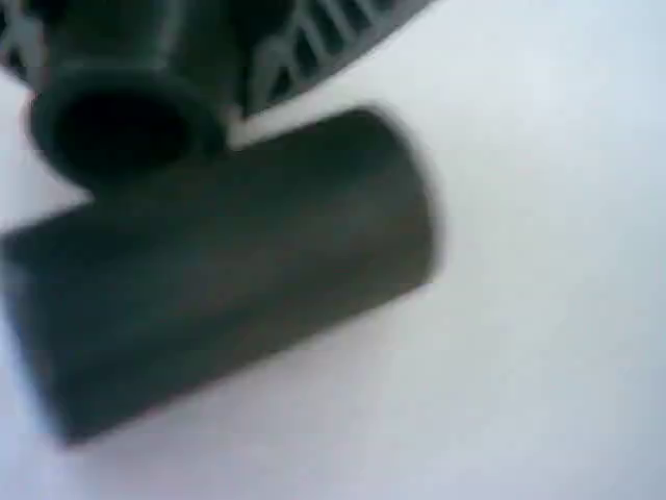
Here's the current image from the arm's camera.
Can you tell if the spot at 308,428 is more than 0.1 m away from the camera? no
